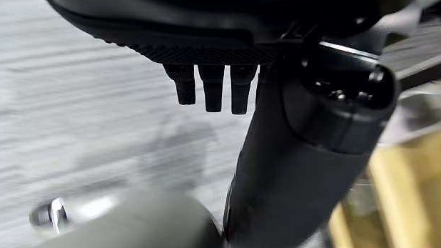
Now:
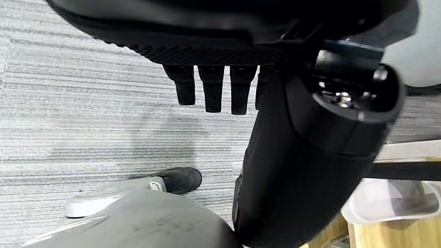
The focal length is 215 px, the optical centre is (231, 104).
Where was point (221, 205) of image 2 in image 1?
hidden
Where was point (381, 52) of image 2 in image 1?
on the gripper
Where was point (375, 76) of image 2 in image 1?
on the gripper
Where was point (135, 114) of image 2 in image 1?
[143, 111]
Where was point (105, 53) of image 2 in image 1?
[99, 61]
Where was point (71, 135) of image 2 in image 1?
[89, 144]
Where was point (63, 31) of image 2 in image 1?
[54, 50]
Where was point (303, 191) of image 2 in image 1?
on the gripper
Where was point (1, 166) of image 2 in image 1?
[33, 188]
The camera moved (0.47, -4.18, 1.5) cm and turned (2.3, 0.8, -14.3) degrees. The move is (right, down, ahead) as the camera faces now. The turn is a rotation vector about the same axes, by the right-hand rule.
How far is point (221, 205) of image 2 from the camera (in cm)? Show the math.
Match in image 1: hidden, so can't triangulate
Depth by eye ≈ 54.5 cm
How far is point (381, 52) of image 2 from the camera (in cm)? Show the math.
Match in image 1: it moves with the camera, so can't triangulate
Depth by eye ≈ 5.4 cm
